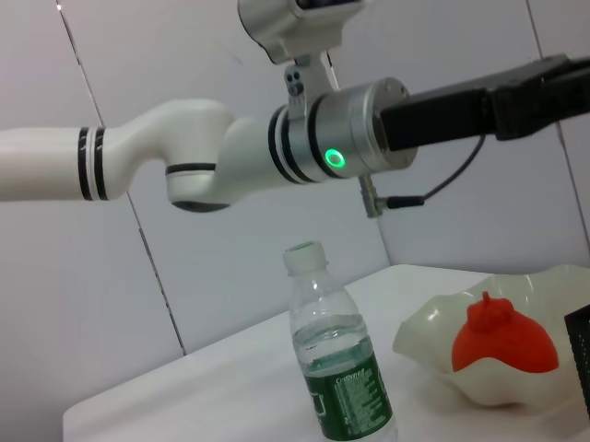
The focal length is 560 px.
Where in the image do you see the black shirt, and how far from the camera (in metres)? I don't see any black shirt in this image.
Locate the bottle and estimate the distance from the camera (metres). [337, 368], 0.417m
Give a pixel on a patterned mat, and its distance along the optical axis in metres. The camera can't see the patterned mat from here.
